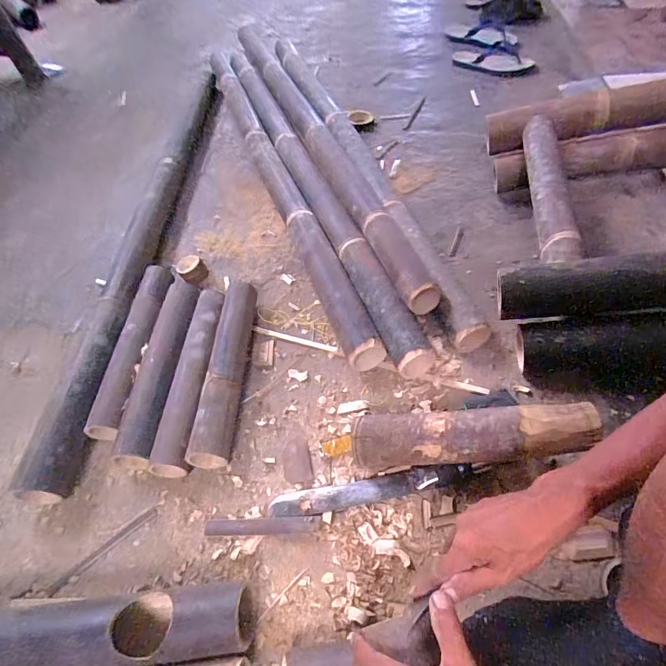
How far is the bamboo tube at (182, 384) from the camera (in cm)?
69.2
